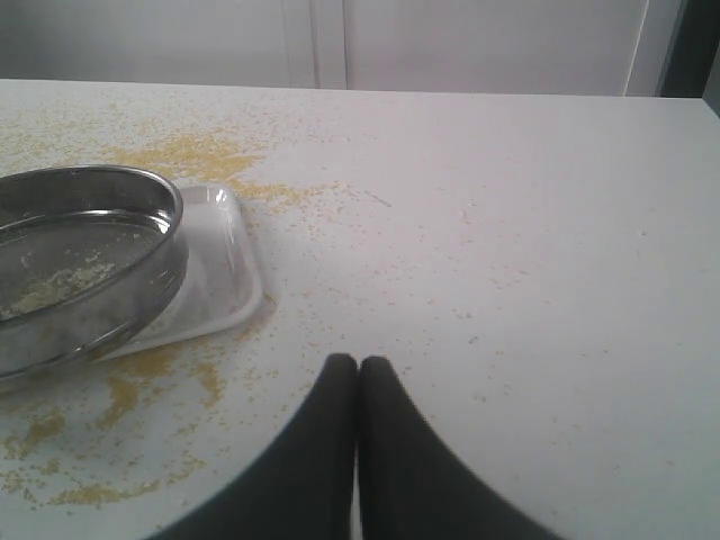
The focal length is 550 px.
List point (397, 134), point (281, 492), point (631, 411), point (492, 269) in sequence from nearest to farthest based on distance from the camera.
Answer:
point (281, 492) → point (631, 411) → point (492, 269) → point (397, 134)

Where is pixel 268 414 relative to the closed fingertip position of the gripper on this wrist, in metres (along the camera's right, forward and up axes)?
(-0.050, 0.191, -0.061)

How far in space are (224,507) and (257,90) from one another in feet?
2.31

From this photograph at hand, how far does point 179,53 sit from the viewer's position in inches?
41.62

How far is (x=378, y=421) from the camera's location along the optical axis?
0.292 ft

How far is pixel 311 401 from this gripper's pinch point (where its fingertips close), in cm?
2.8

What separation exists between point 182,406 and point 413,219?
237 mm

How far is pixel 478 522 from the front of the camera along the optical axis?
0.206ft

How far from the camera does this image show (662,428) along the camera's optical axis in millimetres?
296

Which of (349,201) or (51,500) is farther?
(349,201)

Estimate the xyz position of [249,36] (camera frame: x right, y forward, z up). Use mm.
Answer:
(-202, 1029, 389)

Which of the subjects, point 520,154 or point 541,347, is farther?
point 520,154

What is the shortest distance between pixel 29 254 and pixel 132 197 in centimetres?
8.6

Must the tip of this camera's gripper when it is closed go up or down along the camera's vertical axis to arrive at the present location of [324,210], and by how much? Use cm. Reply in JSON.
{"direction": "up", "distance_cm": 6.4}

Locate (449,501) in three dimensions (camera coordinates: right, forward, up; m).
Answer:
(0.011, 0.068, -0.031)

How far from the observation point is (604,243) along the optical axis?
0.43m

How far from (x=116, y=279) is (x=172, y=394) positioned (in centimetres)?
7.4

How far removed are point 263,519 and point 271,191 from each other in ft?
1.52

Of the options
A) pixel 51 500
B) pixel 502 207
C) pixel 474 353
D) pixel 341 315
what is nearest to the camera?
pixel 51 500

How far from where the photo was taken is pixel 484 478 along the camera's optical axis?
27.7 centimetres

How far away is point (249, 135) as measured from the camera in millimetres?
611

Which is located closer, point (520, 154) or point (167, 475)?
point (167, 475)

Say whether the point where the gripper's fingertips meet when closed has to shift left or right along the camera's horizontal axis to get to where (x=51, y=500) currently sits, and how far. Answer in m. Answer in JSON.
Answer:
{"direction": "left", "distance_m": 0.151}

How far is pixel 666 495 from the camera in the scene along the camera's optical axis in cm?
26.7

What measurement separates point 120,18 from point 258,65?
256mm

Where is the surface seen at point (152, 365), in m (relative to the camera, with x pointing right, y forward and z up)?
(-0.127, 0.343, -0.072)

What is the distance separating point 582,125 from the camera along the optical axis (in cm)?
59.6
